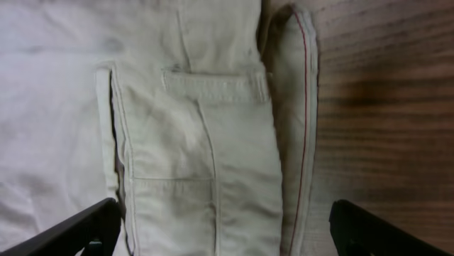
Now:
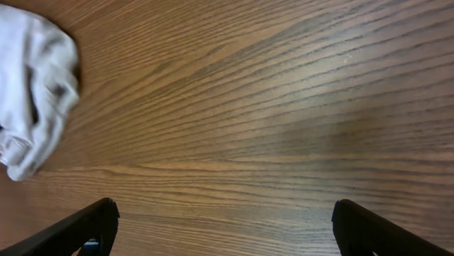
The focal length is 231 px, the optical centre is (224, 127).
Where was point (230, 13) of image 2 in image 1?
out of view
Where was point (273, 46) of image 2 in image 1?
out of view
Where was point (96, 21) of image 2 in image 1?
out of view
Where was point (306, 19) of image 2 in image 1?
out of view
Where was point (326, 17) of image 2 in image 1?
out of view
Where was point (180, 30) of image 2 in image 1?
out of view
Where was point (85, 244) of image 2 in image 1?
on the gripper
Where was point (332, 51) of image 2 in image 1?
out of view
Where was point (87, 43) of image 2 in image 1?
out of view
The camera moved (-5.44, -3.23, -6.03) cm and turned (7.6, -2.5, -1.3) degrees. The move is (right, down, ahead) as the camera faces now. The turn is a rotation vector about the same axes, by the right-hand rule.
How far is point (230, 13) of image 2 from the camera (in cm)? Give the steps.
Match in image 1: out of view, so can't triangulate
Depth by eye ≈ 23.0 cm
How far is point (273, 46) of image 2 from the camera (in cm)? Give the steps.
Match in image 1: out of view, so can't triangulate
Depth by eye ≈ 21.6 cm
